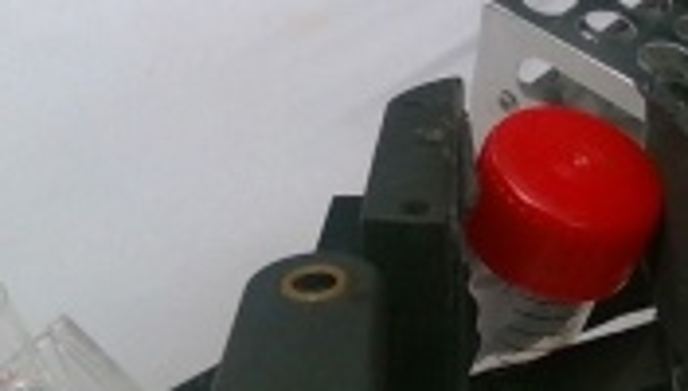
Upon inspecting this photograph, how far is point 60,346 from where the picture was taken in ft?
0.919

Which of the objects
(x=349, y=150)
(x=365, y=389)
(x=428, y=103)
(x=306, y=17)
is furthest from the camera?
(x=306, y=17)

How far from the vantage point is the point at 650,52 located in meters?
0.259

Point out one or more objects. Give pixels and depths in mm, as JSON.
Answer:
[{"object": "red cap", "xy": [568, 201], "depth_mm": 94}]

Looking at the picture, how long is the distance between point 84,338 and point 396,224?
0.736ft

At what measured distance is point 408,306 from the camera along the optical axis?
0.080m

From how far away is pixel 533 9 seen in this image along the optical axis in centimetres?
27.7

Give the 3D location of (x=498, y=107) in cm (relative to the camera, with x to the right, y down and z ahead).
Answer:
(5.7, -3.2, 30.2)

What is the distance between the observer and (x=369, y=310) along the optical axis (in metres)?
0.070

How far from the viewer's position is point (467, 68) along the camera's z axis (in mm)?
369

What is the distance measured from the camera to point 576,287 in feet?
0.313

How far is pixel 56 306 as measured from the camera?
29.0 cm

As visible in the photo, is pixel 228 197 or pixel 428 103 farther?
pixel 228 197

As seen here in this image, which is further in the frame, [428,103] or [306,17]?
[306,17]

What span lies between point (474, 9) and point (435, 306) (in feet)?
1.118

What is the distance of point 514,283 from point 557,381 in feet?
0.048

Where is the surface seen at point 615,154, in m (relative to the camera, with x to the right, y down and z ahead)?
(0.034, -0.005, 0.101)
